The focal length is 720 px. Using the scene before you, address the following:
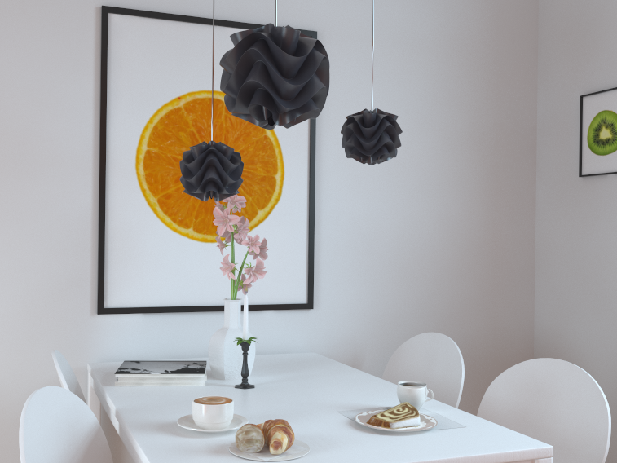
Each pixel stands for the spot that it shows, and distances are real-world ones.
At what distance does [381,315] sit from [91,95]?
137 centimetres

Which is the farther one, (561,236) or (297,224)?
(561,236)

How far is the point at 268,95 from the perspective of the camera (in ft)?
6.19

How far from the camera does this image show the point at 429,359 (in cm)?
259

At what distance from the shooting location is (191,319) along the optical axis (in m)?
2.57

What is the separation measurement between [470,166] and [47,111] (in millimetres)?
1685

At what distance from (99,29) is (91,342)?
107cm

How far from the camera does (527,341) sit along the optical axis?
3152 mm

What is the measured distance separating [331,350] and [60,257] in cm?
107

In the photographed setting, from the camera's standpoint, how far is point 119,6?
2.47 m

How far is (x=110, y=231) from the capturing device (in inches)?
96.4

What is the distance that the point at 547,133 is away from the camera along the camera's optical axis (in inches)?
122

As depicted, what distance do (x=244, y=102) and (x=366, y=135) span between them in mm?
363

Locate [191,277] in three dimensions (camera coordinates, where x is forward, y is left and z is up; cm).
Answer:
(256, 42, -16)

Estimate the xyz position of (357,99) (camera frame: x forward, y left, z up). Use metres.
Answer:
(2.83, -0.19, 0.51)

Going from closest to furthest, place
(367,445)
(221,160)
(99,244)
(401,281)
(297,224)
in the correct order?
(367,445) < (221,160) < (99,244) < (297,224) < (401,281)

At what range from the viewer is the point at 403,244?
2911 mm

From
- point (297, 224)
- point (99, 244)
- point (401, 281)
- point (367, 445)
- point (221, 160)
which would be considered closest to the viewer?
point (367, 445)

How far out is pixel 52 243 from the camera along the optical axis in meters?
2.38

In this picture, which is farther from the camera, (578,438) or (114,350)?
(114,350)

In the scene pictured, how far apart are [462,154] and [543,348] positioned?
895mm

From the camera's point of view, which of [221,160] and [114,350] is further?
[114,350]

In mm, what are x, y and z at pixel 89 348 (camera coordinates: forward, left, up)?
(2431, 748, -399)
